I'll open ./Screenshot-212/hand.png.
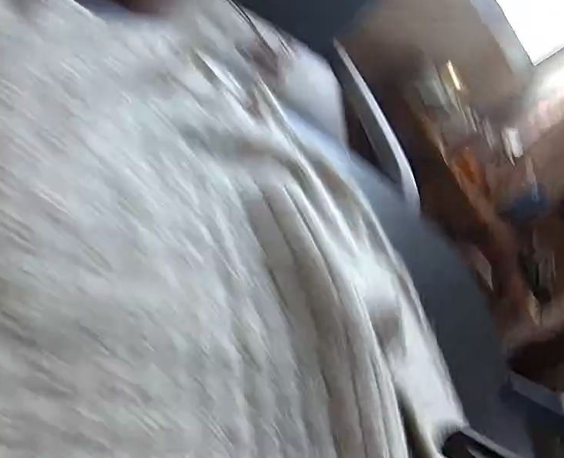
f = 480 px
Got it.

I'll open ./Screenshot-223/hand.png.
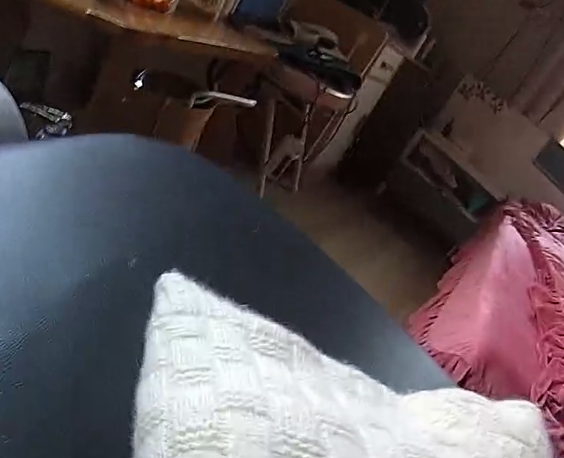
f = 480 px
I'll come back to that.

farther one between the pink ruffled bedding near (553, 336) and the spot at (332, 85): The spot at (332, 85)
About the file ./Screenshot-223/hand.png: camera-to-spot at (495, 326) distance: 32.3 inches
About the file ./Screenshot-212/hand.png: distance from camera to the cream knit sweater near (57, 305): 7.6 inches
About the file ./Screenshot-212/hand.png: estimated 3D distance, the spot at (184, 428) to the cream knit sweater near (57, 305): 3.3 inches
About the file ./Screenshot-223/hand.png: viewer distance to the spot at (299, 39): 59.9 inches
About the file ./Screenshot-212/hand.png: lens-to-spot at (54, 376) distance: 6.8 inches
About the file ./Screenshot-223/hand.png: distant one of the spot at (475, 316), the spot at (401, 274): The spot at (401, 274)
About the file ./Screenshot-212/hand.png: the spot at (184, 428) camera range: 8.2 inches
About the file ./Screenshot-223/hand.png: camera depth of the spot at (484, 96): 96.8 inches
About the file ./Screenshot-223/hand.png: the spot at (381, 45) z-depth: 72.2 inches
